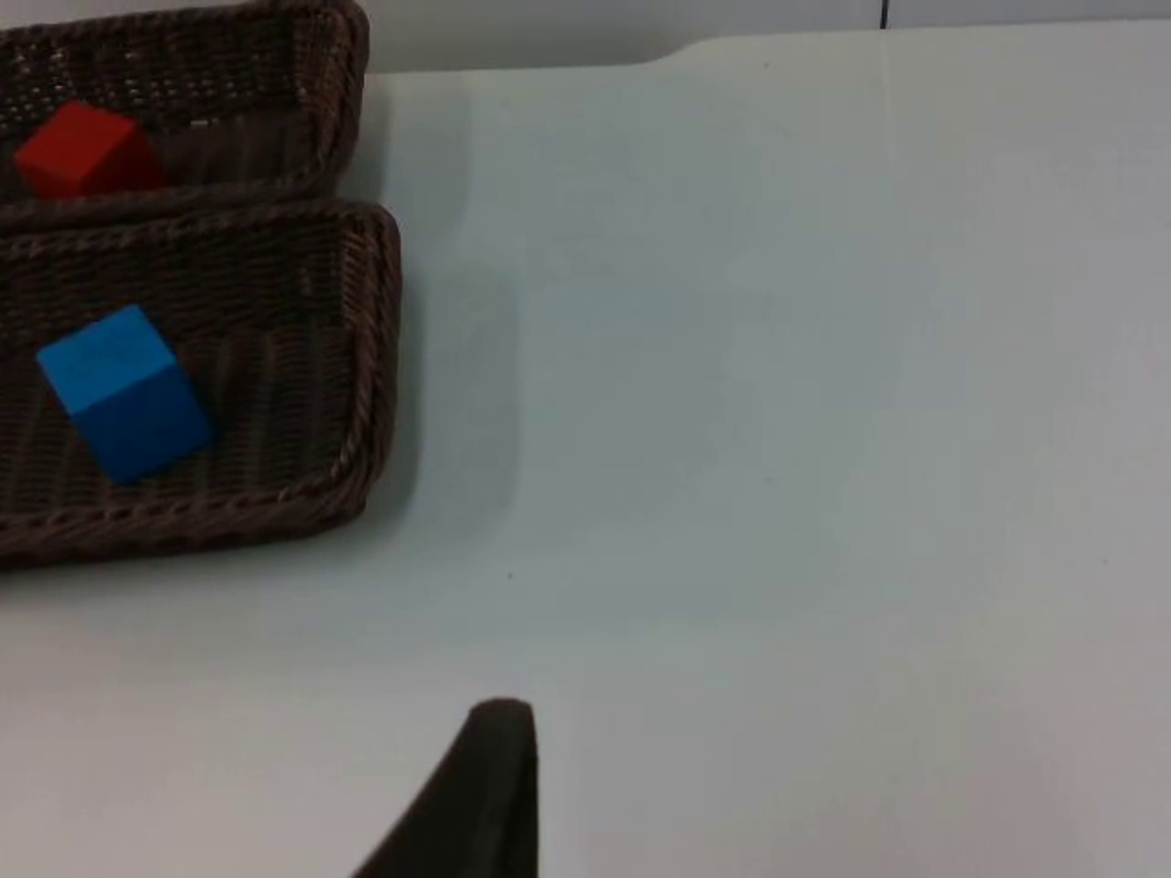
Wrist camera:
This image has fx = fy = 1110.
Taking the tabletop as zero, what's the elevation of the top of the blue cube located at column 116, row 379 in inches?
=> Approximately 2.5 inches.
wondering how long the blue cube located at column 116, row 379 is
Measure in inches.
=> Approximately 2.8 inches.
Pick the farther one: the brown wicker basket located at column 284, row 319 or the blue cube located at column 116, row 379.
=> The brown wicker basket.
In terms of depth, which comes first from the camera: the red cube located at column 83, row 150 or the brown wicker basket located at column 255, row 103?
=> The red cube.
